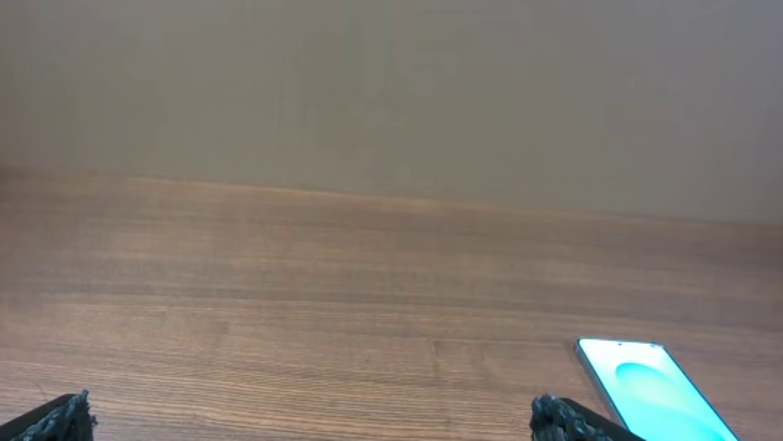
how far is the phone in front of gripper along the direction its pointing
Give it in centimetres.
=> approximately 17.3 cm
Does the end effector need a leftward or rightward shift to align with the phone?
=> right
